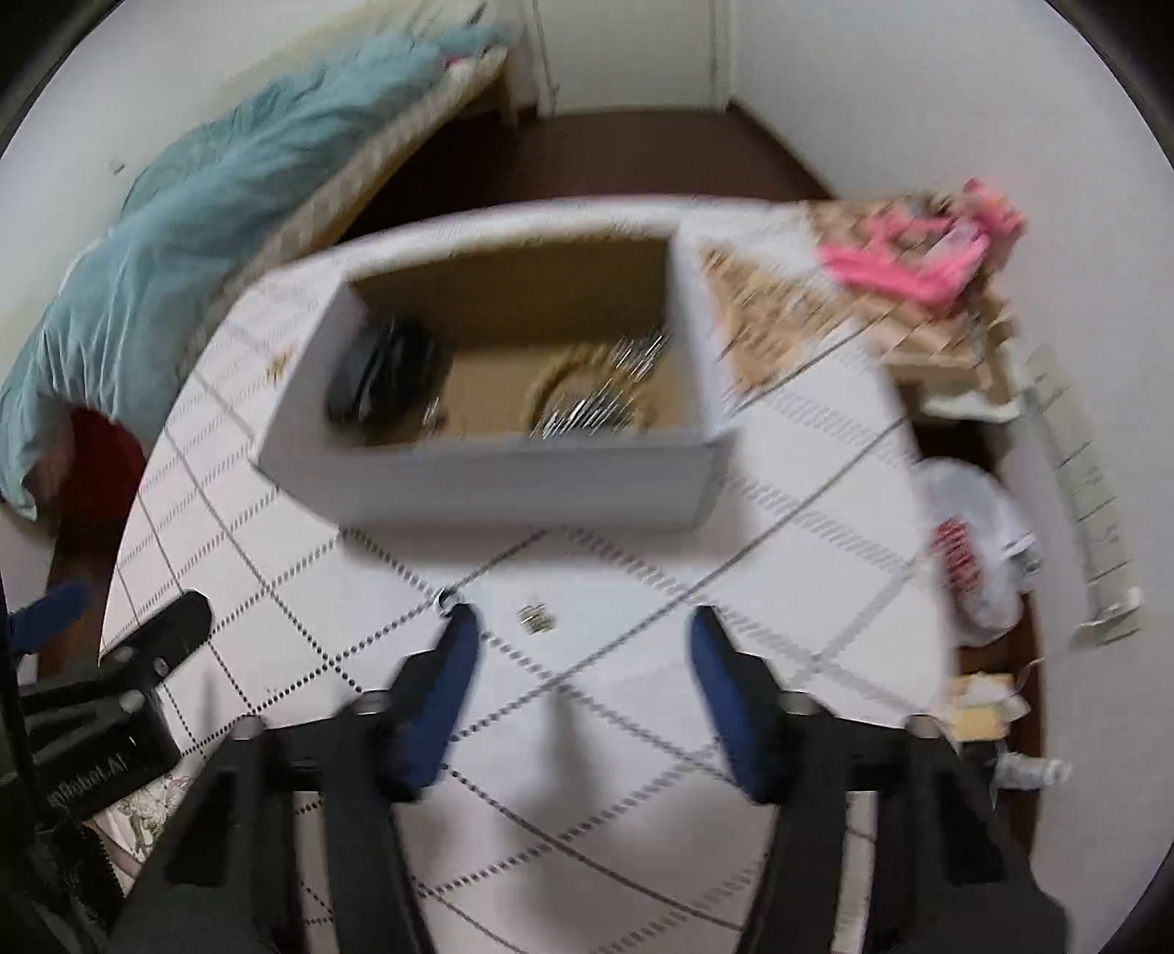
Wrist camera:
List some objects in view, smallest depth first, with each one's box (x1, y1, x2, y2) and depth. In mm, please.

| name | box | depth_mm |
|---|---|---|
| white cardboard box | [252, 233, 732, 528] | 150 |
| small silver ring | [433, 587, 460, 618] | 189 |
| black plastic object | [326, 317, 442, 429] | 206 |
| gold bracelet | [521, 344, 655, 434] | 232 |

